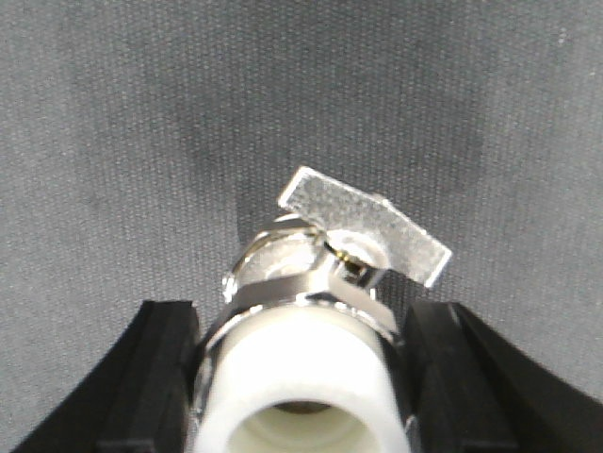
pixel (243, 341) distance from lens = 9.2 cm.
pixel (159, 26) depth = 15.1 cm.
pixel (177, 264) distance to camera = 17.2 cm.
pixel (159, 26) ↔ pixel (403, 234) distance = 10.3 cm.
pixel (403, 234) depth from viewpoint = 11.5 cm.
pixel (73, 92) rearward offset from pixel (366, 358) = 6.8 cm.
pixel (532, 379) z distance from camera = 7.7 cm.
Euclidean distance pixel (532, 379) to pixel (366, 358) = 2.8 cm.
